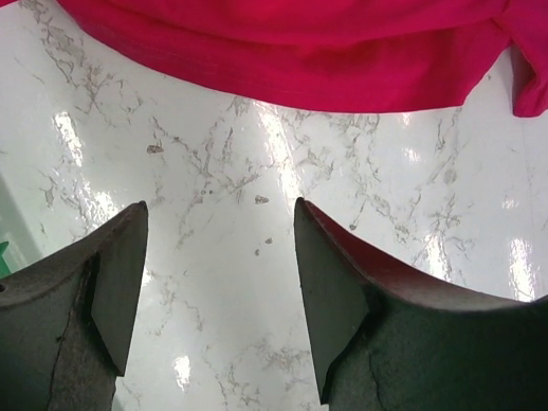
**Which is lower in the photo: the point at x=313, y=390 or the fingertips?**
the point at x=313, y=390

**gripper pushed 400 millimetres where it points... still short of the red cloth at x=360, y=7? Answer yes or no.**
no

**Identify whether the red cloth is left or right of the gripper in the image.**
right

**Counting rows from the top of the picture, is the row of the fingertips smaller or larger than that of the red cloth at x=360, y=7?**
larger

